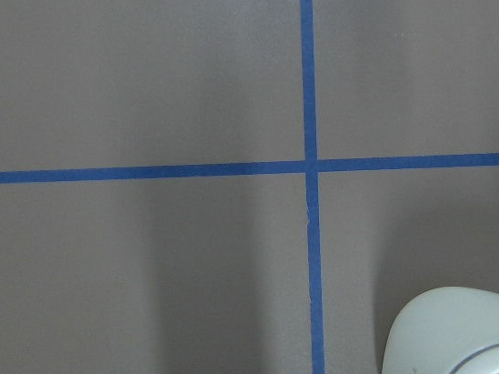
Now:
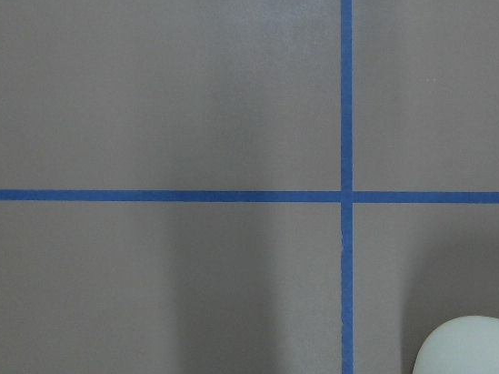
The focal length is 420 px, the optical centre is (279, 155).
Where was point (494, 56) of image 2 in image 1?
[467, 6]
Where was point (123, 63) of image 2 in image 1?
[64, 30]
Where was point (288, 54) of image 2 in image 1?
[243, 12]
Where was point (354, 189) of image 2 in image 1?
[318, 158]
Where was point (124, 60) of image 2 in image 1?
[65, 27]
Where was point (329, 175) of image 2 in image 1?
[292, 144]
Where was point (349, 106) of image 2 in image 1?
[311, 68]
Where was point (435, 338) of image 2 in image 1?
[408, 311]
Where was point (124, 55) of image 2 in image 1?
[65, 22]
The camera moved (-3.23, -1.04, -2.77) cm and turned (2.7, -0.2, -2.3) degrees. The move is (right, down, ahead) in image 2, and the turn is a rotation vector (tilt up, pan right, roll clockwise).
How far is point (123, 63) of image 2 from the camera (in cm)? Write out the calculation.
Match in image 1: (64, 30)
Lens distortion: small
Corrected for the turn = (64, 30) rotated by (-2.7, 0.2, 2.3) degrees = (73, 43)
Parallax in x = 73 - 123 = -50 px
Pixels from centre = 73 - 279 = -206 px
Depth = (focal length · move right - pixels from centre · move ahead) / parallax = (420 · (-3.23) - (-206) · (-2.77)) / (-50) = (-1356.6 - 570.62) / (-50) = -1927.22 / (-50) = 38.5 cm
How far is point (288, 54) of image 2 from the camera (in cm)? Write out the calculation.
Match in image 1: (243, 12)
Lens distortion: small
Corrected for the turn = (243, 12) rotated by (-2.7, 0.2, 2.3) degrees = (250, 33)
Parallax in x = 250 - 288 = -38 px
Pixels from centre = 250 - 279 = -29 px
Depth = (focal length · move right - pixels from centre · move ahead) / parallax = (420 · (-3.23) - (-29) · (-2.77)) / (-38) = (-1356.6 - 80.33) / (-38) = -1436.93 / (-38) = 37.8 cm
